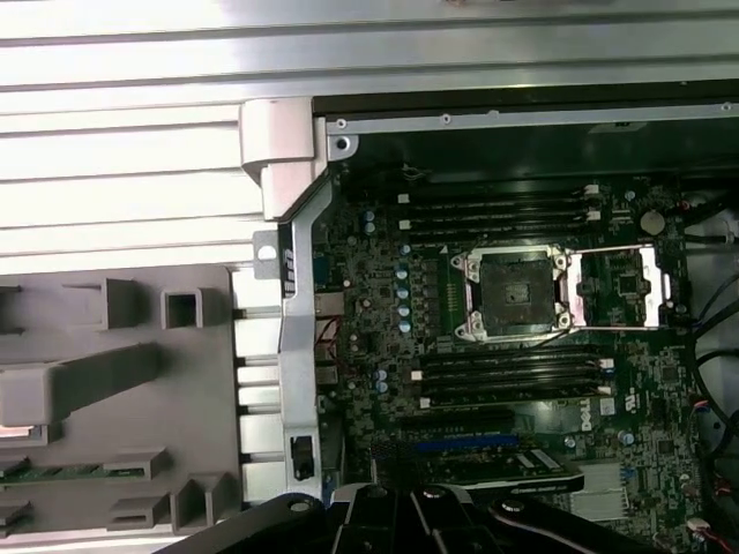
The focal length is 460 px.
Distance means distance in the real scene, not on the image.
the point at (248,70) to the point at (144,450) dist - 326 mm
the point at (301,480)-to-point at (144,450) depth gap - 158 mm
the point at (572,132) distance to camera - 233 mm
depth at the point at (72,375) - 255 mm
